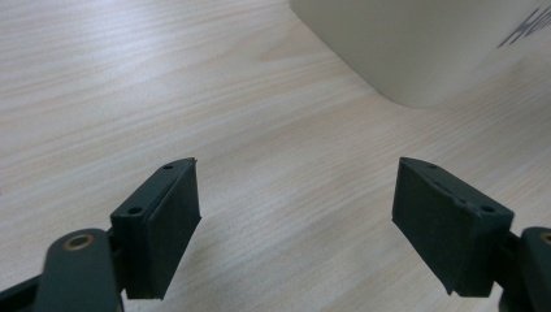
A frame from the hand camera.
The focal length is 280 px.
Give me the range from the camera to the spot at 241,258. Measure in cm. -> 11.5
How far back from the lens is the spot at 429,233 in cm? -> 8.0
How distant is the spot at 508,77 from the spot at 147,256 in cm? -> 24.7
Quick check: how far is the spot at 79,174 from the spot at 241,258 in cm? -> 8.2
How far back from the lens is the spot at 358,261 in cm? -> 11.9
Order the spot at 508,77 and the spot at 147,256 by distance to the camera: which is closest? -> spot at 147,256
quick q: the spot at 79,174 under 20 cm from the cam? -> yes
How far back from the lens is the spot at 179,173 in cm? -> 8.6
